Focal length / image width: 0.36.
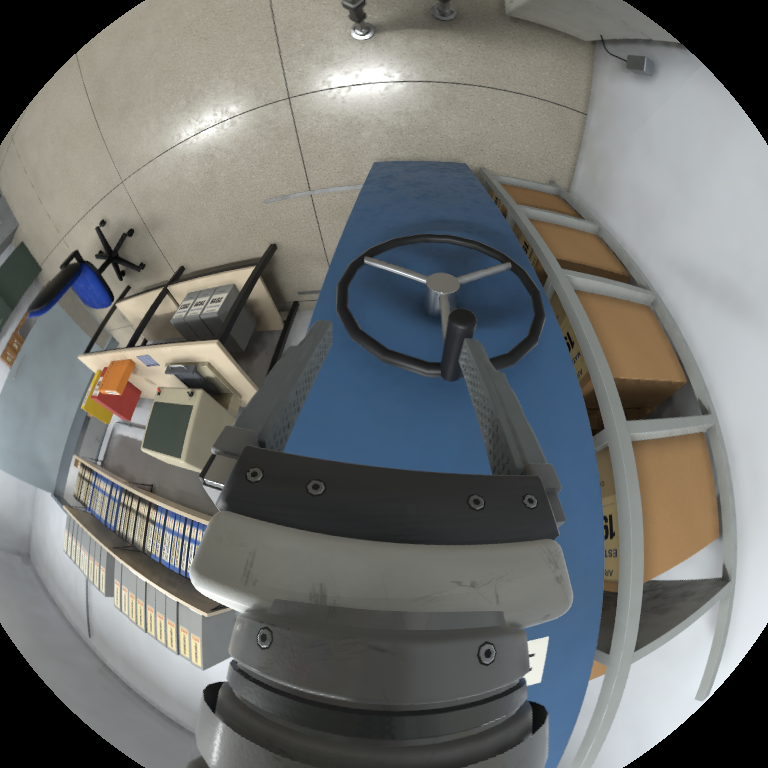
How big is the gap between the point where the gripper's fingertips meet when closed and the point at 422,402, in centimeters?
18.1

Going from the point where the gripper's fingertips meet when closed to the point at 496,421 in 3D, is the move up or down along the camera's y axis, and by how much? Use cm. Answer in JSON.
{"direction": "down", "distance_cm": 4.2}

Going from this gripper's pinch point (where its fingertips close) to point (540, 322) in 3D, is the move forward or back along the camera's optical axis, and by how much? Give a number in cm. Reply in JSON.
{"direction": "forward", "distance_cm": 15.7}

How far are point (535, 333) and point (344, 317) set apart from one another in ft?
0.826

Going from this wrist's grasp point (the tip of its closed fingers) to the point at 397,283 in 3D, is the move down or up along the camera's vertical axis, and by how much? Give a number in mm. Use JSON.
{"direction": "up", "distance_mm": 149}

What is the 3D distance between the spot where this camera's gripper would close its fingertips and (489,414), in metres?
0.078

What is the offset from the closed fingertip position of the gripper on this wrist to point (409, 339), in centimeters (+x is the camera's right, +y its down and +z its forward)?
(2.8, -3.7, 22.2)

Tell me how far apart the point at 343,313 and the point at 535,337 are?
0.254 meters

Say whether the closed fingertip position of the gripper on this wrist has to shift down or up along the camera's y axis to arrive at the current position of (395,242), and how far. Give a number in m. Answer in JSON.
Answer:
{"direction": "up", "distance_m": 0.226}

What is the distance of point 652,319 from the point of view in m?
0.462

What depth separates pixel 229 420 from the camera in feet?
4.010

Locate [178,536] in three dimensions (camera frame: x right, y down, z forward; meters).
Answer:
(-0.963, 0.714, 0.878)

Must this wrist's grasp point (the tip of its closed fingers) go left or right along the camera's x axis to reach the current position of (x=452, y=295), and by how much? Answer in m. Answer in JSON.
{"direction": "right", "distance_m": 0.089}

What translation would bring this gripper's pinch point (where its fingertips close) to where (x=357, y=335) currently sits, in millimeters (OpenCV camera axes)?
(-41, -33, 164)

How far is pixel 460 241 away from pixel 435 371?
294 millimetres

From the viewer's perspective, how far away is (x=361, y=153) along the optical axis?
93.2 centimetres

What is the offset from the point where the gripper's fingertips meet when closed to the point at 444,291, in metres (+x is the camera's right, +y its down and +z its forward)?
(0.076, -0.103, 0.195)

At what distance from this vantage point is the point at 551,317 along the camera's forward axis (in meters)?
0.396

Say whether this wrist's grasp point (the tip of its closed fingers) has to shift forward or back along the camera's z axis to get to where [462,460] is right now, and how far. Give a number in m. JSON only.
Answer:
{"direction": "forward", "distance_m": 0.128}

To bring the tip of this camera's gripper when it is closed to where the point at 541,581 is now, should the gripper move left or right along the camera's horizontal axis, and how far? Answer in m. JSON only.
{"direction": "right", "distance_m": 0.024}
